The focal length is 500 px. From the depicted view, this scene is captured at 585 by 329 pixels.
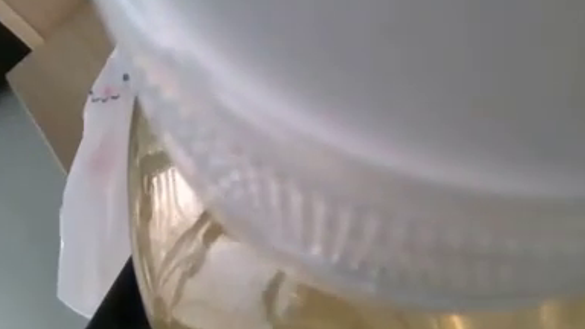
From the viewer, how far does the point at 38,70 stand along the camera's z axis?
0.602 m

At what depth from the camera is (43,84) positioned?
58.4 cm

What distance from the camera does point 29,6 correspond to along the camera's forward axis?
0.613 metres

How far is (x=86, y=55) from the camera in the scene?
0.585 metres

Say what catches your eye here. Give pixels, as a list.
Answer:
- bottle (419, 230)
